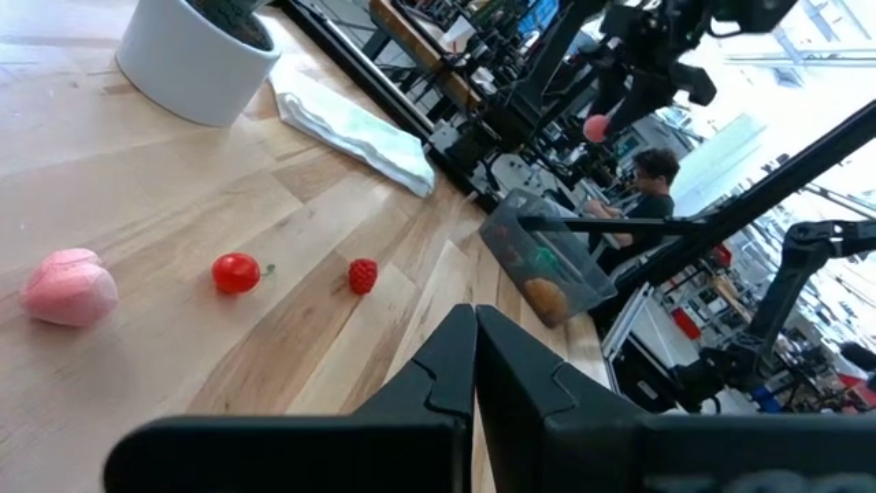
- What distance along the pointing axis separates the jaws from the red cherry @ [236, 271]? Use a full sentence.
- The approach depth from the fingertips to the red cherry @ [236, 271] is about 13.5 cm.
- Where's the cloth @ [318, 110] relative to you, gripper frame, all three ways? Use a full sentence.
- Getting the fingertips onto the cloth @ [318, 110] requires moving 14.7 cm left, 3.4 cm up and 41.6 cm forward.
- Is the robot's tool lined up with the red berry @ [363, 266], allowing 5 cm of error?
- no
